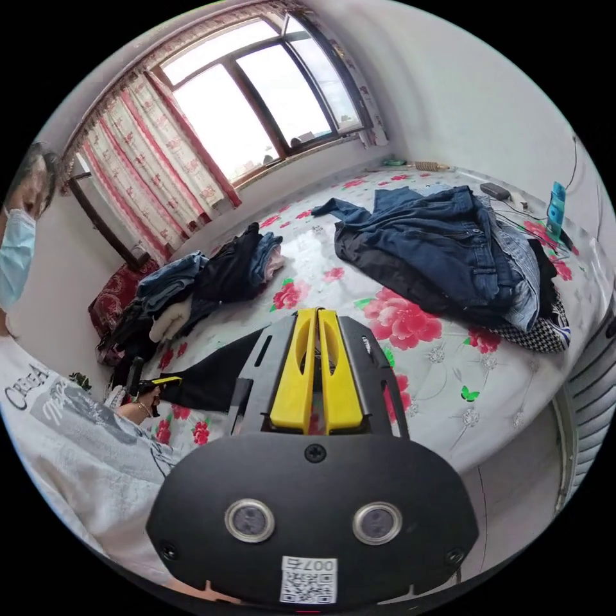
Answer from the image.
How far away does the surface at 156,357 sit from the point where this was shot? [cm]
about 96.6 centimeters

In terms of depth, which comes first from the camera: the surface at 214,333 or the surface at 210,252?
the surface at 214,333

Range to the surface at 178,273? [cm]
about 77.1 centimeters

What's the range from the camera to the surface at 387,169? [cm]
about 142.5 centimeters

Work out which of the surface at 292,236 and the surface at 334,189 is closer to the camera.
the surface at 292,236

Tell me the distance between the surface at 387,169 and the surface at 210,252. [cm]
about 211.0 centimeters

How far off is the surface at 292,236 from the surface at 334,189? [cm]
about 87.7 centimeters

